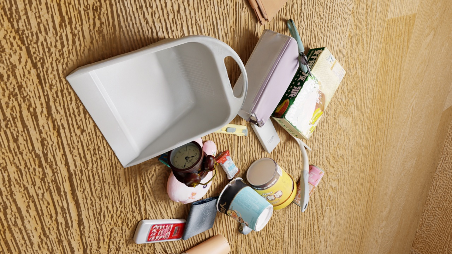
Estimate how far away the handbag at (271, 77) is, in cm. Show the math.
Edges: (287, 35), (245, 120)
Real size parallel to the image plane ≈ 22.5 cm
Size in the image = √((287 - 245)² + (120 - 35)²) = 95 px
Focal length ≈ 320 px
Depth = focal length · real size / size in the image = 320 · 22.5 / 95 = 75.8 cm
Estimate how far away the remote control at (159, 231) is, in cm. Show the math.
Edges: (135, 232), (183, 230)
Real size parallel to the image plane ≈ 11.5 cm
Size in the image = √((183 - 135)² + (232 - 230)²) = 48 px
Depth = focal length · real size / size in the image = 320 · 11.5 / 48 = 76.7 cm
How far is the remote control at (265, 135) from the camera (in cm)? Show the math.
Edges: (252, 122), (269, 153)
Real size parallel to the image plane ≈ 9.8 cm
Size in the image = √((269 - 252)² + (153 - 122)²) = 35 px
Depth = focal length · real size / size in the image = 320 · 9.8 / 35 = 89.6 cm
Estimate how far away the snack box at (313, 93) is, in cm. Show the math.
Edges: (331, 53), (287, 131)
Real size parallel to the image plane ≈ 25.0 cm
Size in the image = √((331 - 287)² + (131 - 53)²) = 90 px
Depth = focal length · real size / size in the image = 320 · 25.0 / 90 = 88.9 cm
